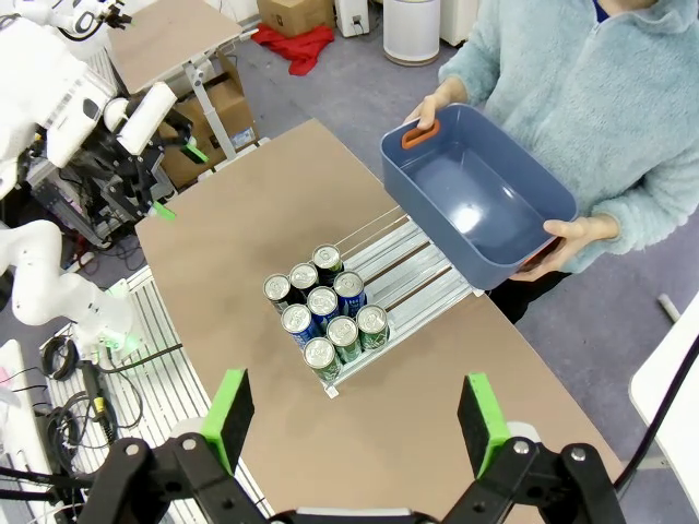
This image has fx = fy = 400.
Camera distance of the bin at column 475, row 197? Answer: Roughly 0.627 m
Could you estimate how far the surface at column 406, row 272 is from the camera? Answer: Roughly 0.825 m
Find the distance between the cans at column 326, row 311 and the camera. Answer: Roughly 0.657 m
Calculate the distance from the surface at column 227, row 221 to the bin at column 475, row 197. Answer: Roughly 0.602 m
From this vantage point, how far off is the surface at column 635, row 399? Answer: Roughly 0.652 m
